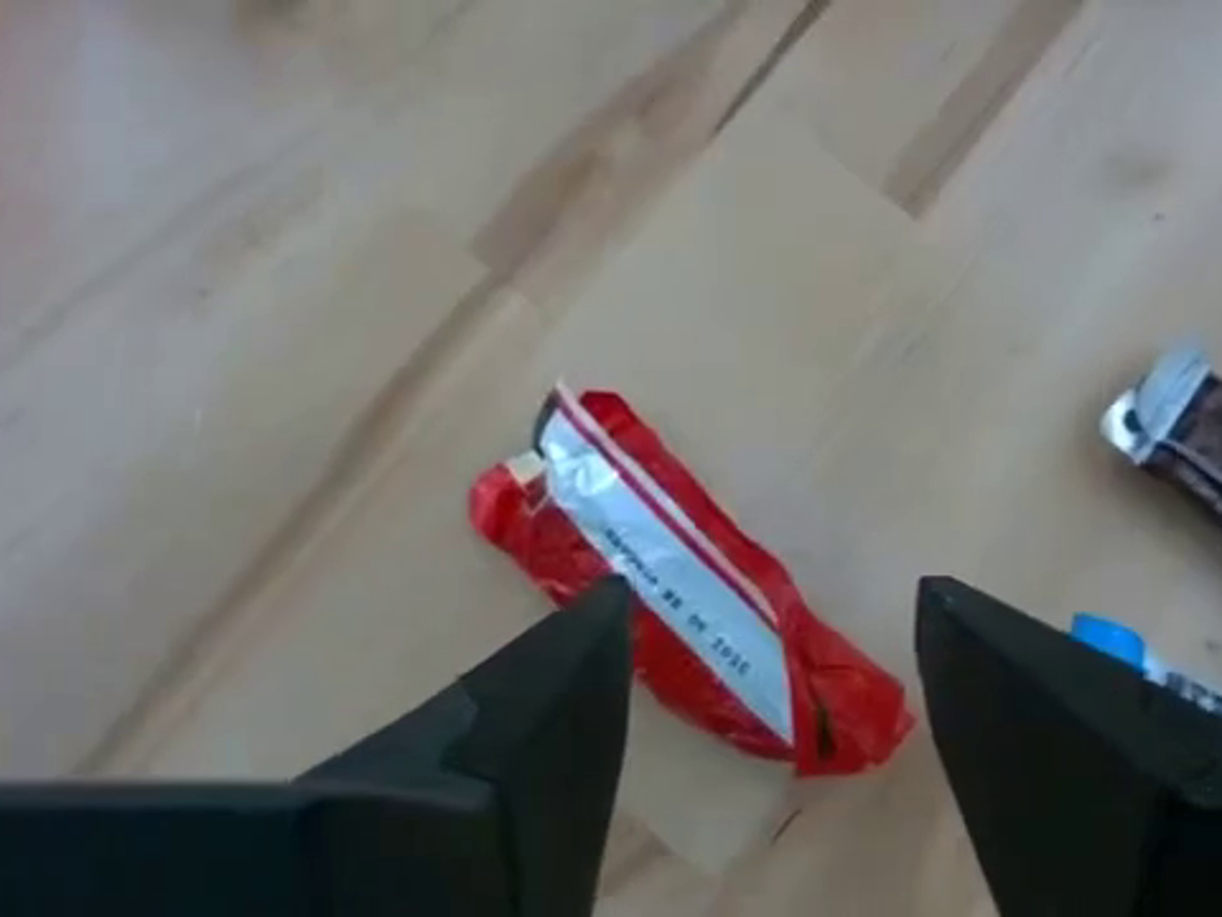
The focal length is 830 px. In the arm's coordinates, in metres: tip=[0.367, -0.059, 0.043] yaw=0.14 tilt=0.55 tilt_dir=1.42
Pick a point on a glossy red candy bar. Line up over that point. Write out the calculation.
Glossy red candy bar: pixel (683, 584)
Going straight down, the gripper lands at: (738, 609)
Error right in the picture ≈ -0.009 m
Error up in the picture ≈ 0.004 m
Picture right, in the arm's axes = (cos(yaw), sin(yaw)) = (cos(0.14), sin(0.14)) = (0.990, 0.140)
Picture up, in the arm's axes = (-sin(yaw), cos(yaw)) = (-0.140, 0.990)
Move = error right × picture right + error up × picture up = -0.009 × (0.990, 0.140) + 0.004 × (-0.140, 0.990) = (-0.009, 0.003) m
Target = tip + move = (0.367, -0.059) + (-0.009, 0.003) = (0.358, -0.056) m
Length of the move = √((-0.009)² + 0.003²) = 0.009 m
Lined up already (within 0.02 m)? 0.009 < 0.02, so yes
